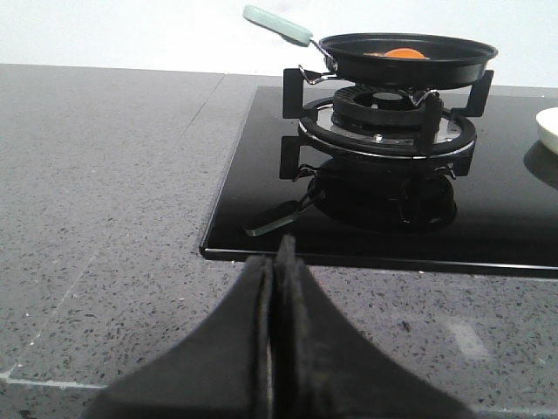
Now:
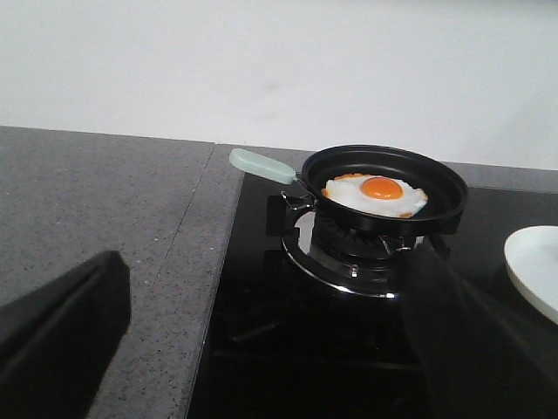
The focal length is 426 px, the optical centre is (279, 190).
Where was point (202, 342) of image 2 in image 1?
[222, 187]
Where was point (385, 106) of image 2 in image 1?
[399, 24]
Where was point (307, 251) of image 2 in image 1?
[327, 128]
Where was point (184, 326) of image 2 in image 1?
[201, 180]
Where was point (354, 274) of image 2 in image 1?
[378, 141]
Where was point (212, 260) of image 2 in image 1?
[227, 141]
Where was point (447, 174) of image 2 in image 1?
[471, 49]
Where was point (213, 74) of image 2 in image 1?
out of view
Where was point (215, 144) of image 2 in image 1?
[226, 74]
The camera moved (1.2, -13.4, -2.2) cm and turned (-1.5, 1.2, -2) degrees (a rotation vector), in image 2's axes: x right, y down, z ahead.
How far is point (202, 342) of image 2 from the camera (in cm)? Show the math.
Match in image 1: (222, 187)
Lens distortion: small
Corrected for the turn = (222, 187) rotated by (1.5, -1.2, 2) degrees = (213, 174)
Shift in y = 174 − 342 = -168 px
Pixels from centre = 174 − 190 = -16 px
Depth = (focal length × move down − pixels from centre × move ahead) / shift = (426 × (-13.4) − (-16) × (-2.2)) / (-168) = (-5708.4 − 35.2) / (-168) = -5743.6 / (-168) = 34.2 cm
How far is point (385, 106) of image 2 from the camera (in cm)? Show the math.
Match in image 1: (399, 24)
Lens distortion: small
Corrected for the turn = (399, 24) rotated by (1.5, -1.2, 2) degrees = (397, 16)
Shift in y = 16 − 106 = -90 px
Pixels from centre = 16 − 190 = -174 px
Depth = (focal length × move down − pixels from centre × move ahead) / shift = (426 × (-13.4) − (-174) × (-2.2)) / (-90) = (-5708.4 − 382.8) / (-90) = -6091.2 / (-90) = 67.7 cm
